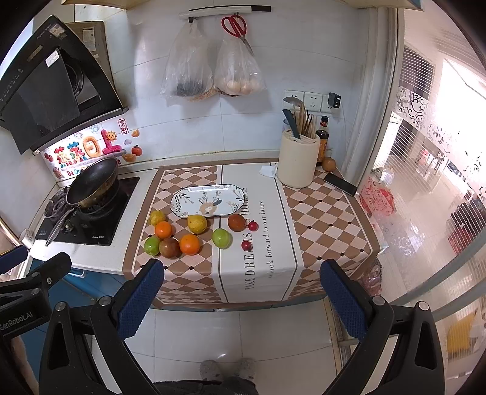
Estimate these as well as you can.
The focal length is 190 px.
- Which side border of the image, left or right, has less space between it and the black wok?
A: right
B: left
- B
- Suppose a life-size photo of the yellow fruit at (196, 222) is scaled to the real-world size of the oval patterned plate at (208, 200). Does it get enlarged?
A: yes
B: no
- A
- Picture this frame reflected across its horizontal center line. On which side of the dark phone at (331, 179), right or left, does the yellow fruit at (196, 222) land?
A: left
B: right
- A
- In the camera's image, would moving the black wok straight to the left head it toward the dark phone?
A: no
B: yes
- A
